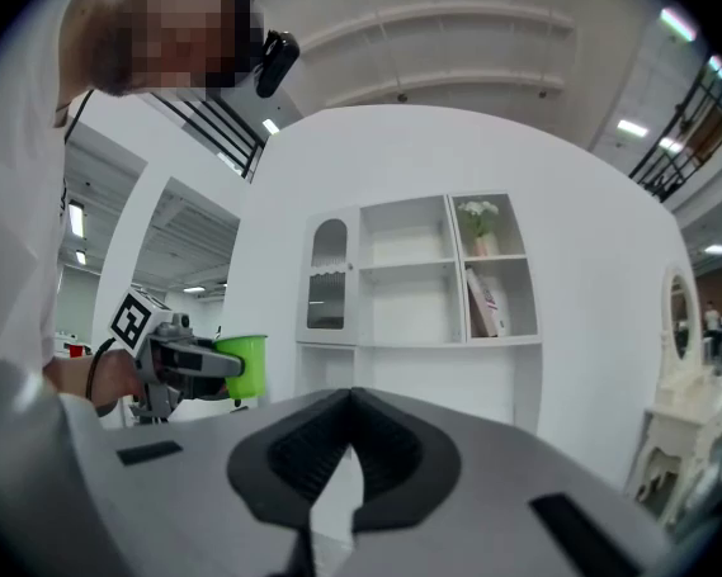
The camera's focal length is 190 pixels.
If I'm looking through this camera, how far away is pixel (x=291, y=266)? Approx. 124 centimeters
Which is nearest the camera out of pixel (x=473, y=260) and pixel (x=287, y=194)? Pixel (x=473, y=260)
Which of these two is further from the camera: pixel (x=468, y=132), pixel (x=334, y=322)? Pixel (x=468, y=132)
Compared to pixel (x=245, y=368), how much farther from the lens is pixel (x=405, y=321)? Approx. 75 centimeters
